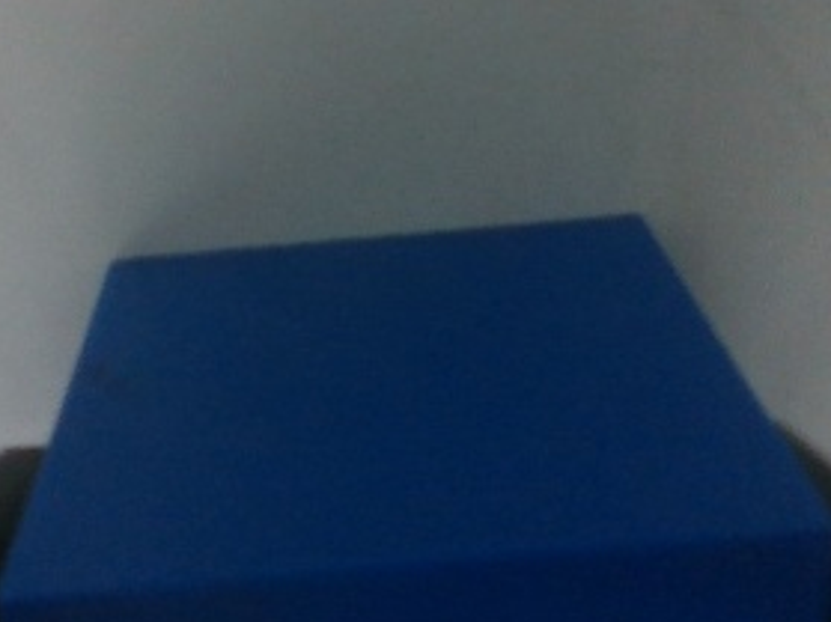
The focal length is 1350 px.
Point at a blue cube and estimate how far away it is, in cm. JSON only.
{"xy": [427, 507], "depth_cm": 9.4}
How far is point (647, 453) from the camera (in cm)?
9.9
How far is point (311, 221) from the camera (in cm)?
12.9
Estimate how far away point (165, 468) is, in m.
0.099
